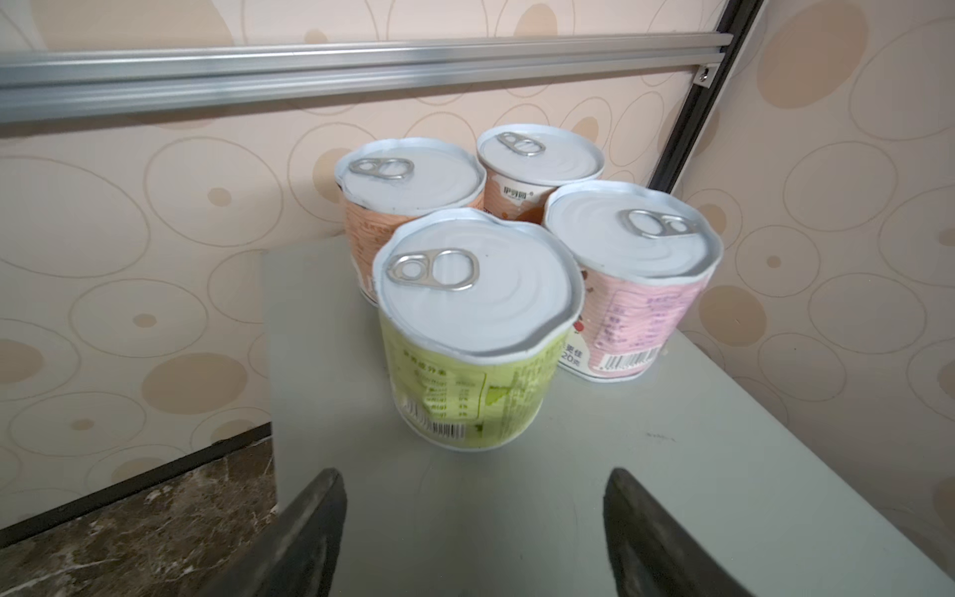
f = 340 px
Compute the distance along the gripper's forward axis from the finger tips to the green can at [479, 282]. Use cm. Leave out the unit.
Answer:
4.7
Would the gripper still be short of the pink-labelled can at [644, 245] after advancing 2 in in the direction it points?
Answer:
yes
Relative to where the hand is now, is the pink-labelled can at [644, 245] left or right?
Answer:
right
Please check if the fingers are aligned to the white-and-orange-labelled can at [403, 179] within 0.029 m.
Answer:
no
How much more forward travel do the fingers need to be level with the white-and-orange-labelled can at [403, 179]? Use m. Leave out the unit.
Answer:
0.110
